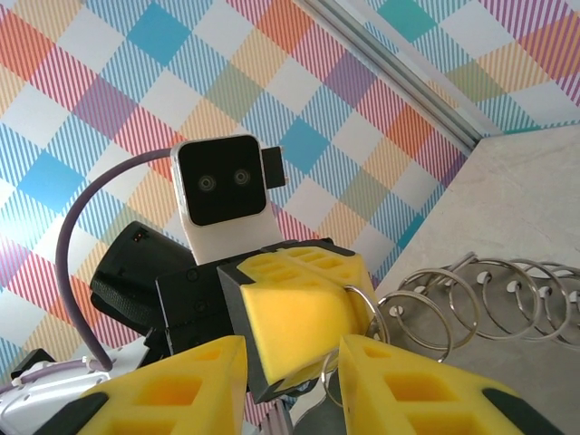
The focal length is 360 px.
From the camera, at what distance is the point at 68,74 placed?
65.4 centimetres

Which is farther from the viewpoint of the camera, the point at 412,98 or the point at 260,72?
the point at 412,98

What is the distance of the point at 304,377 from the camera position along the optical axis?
11.1cm

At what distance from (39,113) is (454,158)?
86.1 centimetres

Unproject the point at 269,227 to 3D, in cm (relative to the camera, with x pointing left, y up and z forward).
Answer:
(0.9, -0.4, 19.0)

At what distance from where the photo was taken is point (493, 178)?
63.7cm

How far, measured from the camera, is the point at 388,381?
0.069m

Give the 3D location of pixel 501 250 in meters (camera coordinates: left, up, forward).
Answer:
(-0.319, -0.047, 0.522)

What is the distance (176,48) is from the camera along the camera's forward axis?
683 millimetres

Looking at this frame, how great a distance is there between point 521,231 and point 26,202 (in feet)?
2.775

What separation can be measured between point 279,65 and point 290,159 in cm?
18.9

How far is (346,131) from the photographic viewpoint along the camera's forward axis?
76.0 cm

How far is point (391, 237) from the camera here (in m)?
0.807

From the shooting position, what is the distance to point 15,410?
12.80 inches

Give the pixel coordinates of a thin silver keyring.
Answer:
(371, 304)

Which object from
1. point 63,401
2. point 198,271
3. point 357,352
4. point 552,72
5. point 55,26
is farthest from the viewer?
point 55,26

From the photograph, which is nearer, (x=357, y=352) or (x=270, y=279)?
(x=357, y=352)

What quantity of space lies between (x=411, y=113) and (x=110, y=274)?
71.8 centimetres
